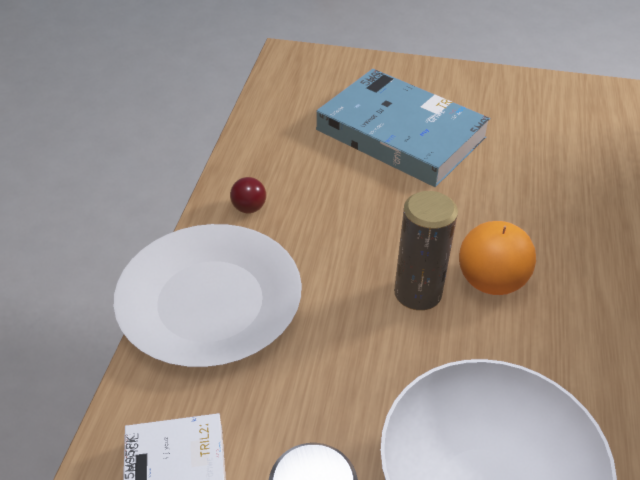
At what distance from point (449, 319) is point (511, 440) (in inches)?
6.07

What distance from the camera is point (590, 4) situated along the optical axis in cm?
253.0

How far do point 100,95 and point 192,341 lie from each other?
1.545 m

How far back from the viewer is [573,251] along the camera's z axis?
875 mm

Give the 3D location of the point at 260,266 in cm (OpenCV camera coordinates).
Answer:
(-6.7, 3.0, 84.3)

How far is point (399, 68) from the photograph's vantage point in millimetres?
1146

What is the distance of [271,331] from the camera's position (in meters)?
0.768

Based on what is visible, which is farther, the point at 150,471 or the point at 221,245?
the point at 221,245

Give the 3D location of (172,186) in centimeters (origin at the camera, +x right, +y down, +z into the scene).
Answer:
(-37.0, -13.4, 186.7)

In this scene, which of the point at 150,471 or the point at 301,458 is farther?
the point at 150,471

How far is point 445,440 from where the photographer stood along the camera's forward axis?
0.693 m

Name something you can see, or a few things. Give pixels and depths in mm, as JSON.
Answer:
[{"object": "can", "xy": [424, 249], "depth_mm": 738}, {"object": "ball", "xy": [248, 195], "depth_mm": 886}]

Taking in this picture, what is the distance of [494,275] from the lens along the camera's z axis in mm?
780

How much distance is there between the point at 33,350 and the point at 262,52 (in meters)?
0.792

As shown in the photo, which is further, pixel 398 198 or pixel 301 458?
pixel 398 198

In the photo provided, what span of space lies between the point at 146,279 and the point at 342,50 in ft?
1.790

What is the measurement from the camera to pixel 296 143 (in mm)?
1015

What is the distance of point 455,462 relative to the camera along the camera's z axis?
0.681 metres
